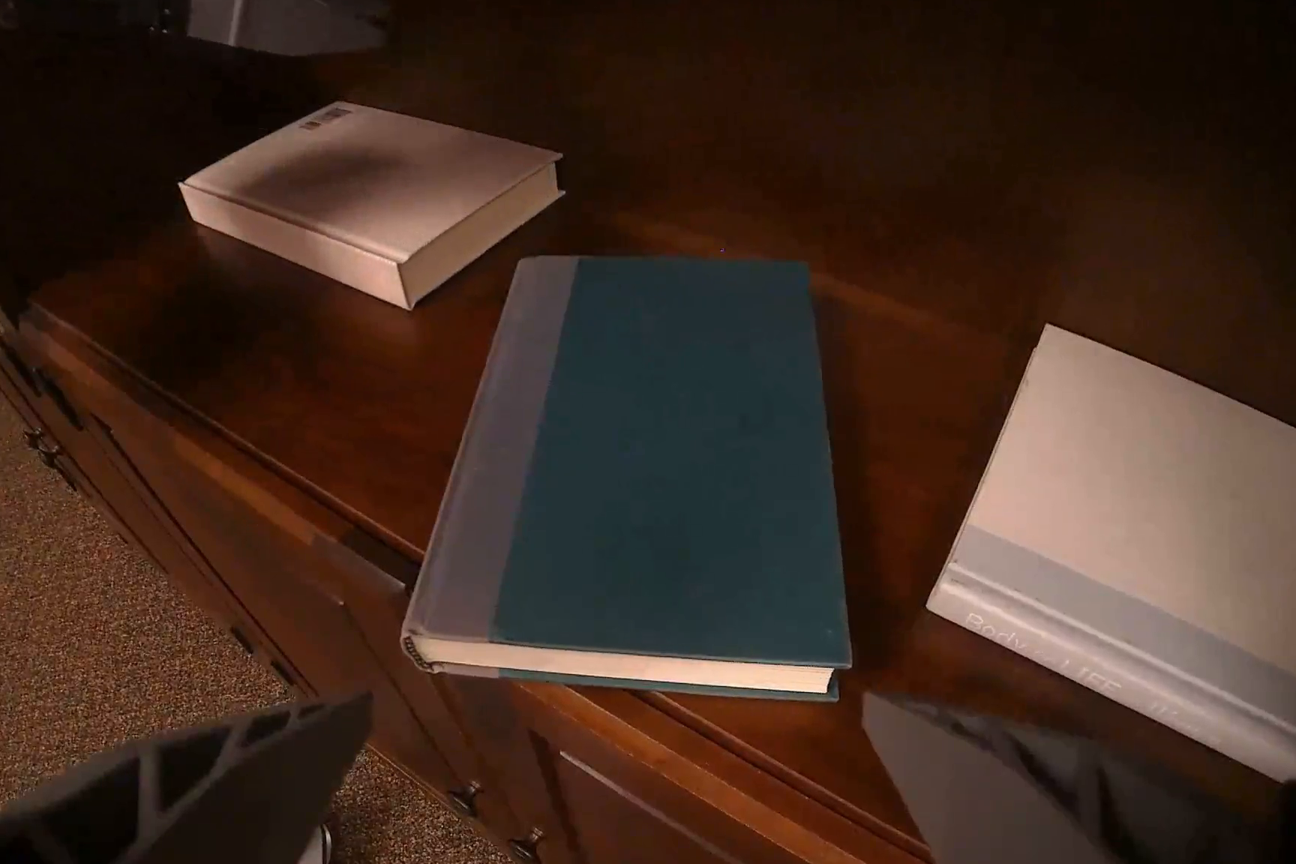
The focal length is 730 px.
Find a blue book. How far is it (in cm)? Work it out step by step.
Location: (667, 454)
Edge pixels: (456, 458), (834, 484)
Span in pixels = √((834 - 456)² + (484 - 458)²) = 379 px
Actual span ≈ 15.9 cm
Depth = focal length × actual span / span in pixels = 730 × 15.9 / 379 = 30.6 cm
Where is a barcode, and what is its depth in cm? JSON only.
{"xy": [327, 117], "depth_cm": 55.0}
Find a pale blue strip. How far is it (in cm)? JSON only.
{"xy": [1210, 647], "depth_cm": 25.2}
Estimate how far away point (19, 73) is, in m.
0.409
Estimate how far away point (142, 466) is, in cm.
50.2
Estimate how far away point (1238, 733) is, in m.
0.234
